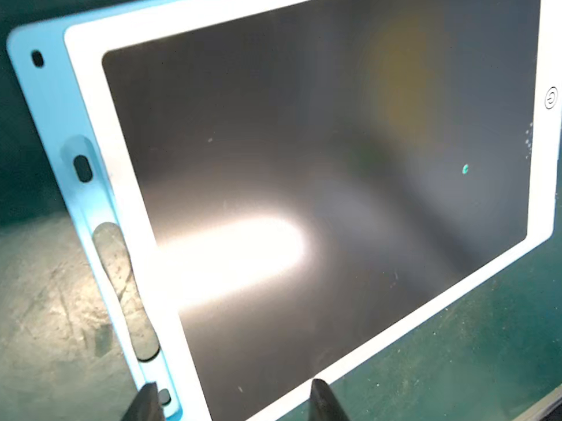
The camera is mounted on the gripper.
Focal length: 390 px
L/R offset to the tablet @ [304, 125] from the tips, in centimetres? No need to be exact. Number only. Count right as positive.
+3
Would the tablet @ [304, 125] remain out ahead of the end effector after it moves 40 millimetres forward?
yep
